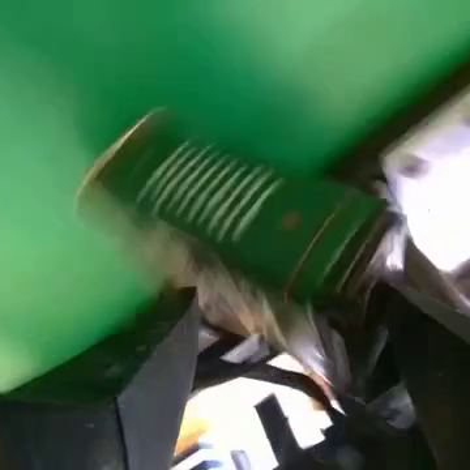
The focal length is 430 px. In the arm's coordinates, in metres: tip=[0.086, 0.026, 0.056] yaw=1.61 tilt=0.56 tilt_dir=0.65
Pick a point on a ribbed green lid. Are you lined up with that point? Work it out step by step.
Ribbed green lid: pixel (196, 196)
Going straight down, the gripper lands at: (217, 141)
Gap right in the image ≈ -0.018 m
Gap up in the image ≈ 0.013 m (measured parallel to the ground, though from here the point appears below the landing spot)
Image right, in the arm's axes = (cos(yaw), sin(yaw)) = (cos(1.61), sin(1.61)) = (-0.039, 0.999)
Image up, in the arm's axes = (-sin(yaw), cos(yaw)) = (-0.999, -0.039)
Move = gap right × image right + gap up × image up = -0.018 × (-0.039, 0.999) + 0.013 × (-0.999, -0.039) = (-0.012, -0.018) m
Goal = tip + move = (0.086, 0.026) + (-0.012, -0.018) = (0.074, 0.008) m
Length of the move = √((-0.012)² + (-0.018)²) = 0.022 m
Lined up (within 0.02 m)? 0.022 ≥ 0.02, so no
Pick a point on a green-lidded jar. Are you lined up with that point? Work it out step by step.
Green-lidded jar: pixel (234, 214)
Going straight down, the gripper lands at: (217, 141)
Gap right in the image ≈ -0.009 m (measured parallel to the ground, though from here the point appears right of the landing spot)
Gap up in the image ≈ 0.013 m (measured parallel to the ground, though from here the point appears below the landing spot)
Image right, in the arm's axes = (cos(yaw), sin(yaw)) = (cos(1.61), sin(1.61)) = (-0.039, 0.999)
Image up, in the arm's axes = (-sin(yaw), cos(yaw)) = (-0.999, -0.039)
Move = gap right × image right + gap up × image up = -0.009 × (-0.039, 0.999) + 0.013 × (-0.999, -0.039) = (-0.013, -0.009) m
Goal = tip + move = (0.086, 0.026) + (-0.013, -0.009) = (0.073, 0.017) m
Length of the move = √((-0.013)² + (-0.009)²) = 0.016 m
Lined up (within 0.02 m)? 0.016 < 0.02, so yes
